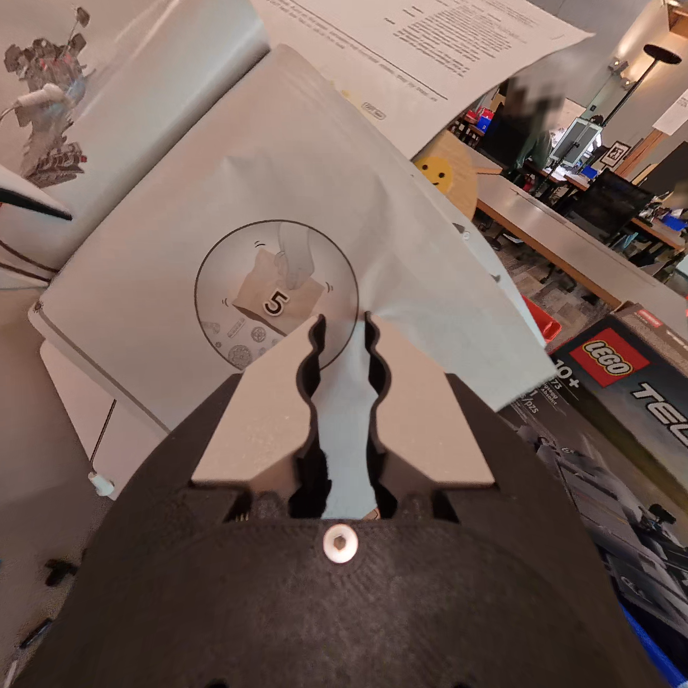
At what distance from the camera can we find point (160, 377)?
14.6cm

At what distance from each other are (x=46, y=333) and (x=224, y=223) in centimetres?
9.9

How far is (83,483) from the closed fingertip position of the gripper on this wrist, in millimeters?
297

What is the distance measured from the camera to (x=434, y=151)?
0.16 metres

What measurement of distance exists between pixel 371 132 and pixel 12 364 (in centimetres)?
41.1

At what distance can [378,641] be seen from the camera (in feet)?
0.13

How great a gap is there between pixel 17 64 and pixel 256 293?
287mm

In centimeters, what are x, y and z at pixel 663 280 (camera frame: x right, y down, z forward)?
(282.8, -56.0, 255.5)

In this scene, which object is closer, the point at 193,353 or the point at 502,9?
the point at 193,353

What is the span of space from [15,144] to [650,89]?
25.687 ft

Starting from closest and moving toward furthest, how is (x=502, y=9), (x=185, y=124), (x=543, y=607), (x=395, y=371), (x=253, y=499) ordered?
(x=543, y=607) < (x=253, y=499) < (x=395, y=371) < (x=185, y=124) < (x=502, y=9)

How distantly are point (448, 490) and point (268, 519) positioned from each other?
0.04 m

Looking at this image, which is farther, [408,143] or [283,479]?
[408,143]

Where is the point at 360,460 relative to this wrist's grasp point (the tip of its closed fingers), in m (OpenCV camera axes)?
(0.008, 0.079, 0.007)

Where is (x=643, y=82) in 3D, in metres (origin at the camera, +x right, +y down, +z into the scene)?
(4.932, -4.295, 4.750)

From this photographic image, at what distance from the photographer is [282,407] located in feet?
0.26

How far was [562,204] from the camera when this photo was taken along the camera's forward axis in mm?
3145

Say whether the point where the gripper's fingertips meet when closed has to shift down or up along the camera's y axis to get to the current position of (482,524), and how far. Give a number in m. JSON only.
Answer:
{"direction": "down", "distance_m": 0.050}

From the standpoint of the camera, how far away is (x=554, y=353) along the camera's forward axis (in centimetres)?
28.9

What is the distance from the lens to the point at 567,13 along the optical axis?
4.64m

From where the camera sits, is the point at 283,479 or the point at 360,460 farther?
the point at 360,460

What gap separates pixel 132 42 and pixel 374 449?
0.26m

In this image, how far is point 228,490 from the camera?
0.201 feet

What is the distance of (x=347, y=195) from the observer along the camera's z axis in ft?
0.48

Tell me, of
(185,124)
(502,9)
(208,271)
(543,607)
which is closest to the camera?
(543,607)

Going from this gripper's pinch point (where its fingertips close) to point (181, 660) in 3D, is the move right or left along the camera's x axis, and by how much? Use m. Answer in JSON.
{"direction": "left", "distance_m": 0.022}

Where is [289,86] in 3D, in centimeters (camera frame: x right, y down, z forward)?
(-2.9, -13.7, 15.3)
